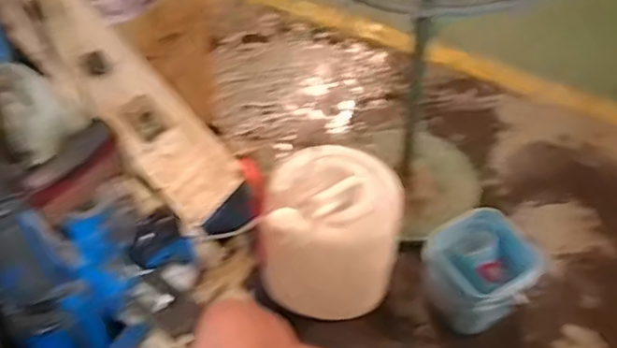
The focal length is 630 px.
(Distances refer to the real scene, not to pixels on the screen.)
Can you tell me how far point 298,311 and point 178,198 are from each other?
632 mm

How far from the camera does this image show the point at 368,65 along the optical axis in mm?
2166

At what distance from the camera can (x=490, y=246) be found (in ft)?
4.92

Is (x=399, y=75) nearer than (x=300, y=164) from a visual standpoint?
No

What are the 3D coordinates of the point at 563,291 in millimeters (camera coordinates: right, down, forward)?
(617, 284, 1534)

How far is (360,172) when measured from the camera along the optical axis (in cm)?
143.9

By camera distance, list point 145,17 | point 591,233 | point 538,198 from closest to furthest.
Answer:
point 145,17
point 591,233
point 538,198

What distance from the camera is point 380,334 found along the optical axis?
1474 millimetres

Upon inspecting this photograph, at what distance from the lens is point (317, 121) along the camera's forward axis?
198.2 centimetres

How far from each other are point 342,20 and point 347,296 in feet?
4.35

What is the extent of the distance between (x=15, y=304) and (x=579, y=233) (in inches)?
61.24

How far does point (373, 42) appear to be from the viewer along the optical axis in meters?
2.38

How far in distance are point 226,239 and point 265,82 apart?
1180 mm

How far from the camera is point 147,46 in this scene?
48.32 inches

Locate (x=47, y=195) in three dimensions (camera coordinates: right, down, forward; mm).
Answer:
(-197, 17, 476)

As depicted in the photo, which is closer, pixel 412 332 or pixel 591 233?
pixel 412 332

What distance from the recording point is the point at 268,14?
7.258 feet

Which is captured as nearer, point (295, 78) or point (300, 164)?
point (300, 164)

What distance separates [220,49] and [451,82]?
0.81 meters

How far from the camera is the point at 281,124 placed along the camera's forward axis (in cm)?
199.7

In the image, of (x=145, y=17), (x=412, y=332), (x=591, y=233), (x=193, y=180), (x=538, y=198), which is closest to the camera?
(x=193, y=180)

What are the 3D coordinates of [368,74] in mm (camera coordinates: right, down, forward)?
(205, -338, 2152)

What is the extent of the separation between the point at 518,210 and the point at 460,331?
0.49m
